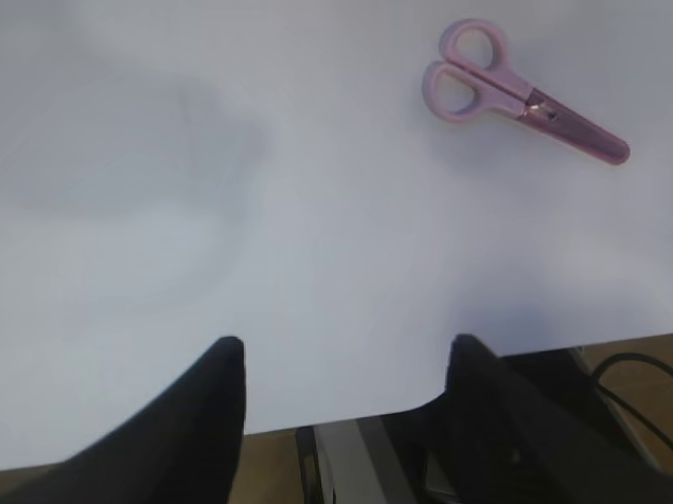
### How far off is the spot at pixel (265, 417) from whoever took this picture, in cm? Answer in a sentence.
Relative to the camera, the spot at pixel (265, 417) sits at a depth of 30.0 cm.

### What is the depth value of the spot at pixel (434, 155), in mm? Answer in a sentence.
From the viewpoint of this photo, the spot at pixel (434, 155) is 287 mm away.

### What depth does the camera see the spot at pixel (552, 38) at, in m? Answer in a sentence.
Relative to the camera, the spot at pixel (552, 38) sits at a depth of 0.283 m.

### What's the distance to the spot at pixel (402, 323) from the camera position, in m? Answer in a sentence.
From the viewpoint of this photo, the spot at pixel (402, 323) is 0.301 m away.

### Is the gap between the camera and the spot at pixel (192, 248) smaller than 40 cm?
Yes

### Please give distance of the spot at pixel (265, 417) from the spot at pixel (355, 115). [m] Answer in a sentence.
As the crow flies, the spot at pixel (265, 417) to the spot at pixel (355, 115) is 0.176 m.

